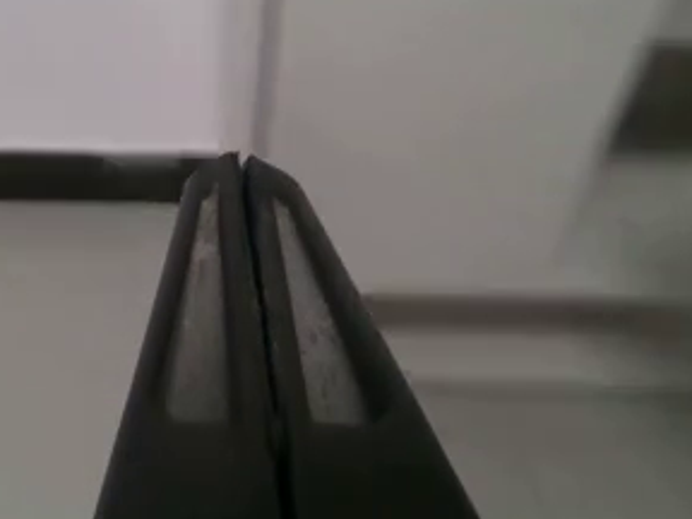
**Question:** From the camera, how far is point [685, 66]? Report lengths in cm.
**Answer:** 77.8 centimeters

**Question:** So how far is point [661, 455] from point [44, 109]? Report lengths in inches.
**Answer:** 24.2 inches

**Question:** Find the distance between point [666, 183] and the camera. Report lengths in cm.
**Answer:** 73.2 centimeters

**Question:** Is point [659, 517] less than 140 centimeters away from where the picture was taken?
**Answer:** yes

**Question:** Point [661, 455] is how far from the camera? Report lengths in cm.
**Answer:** 71.9 centimeters

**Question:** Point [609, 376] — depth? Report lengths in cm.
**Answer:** 76.0 centimeters

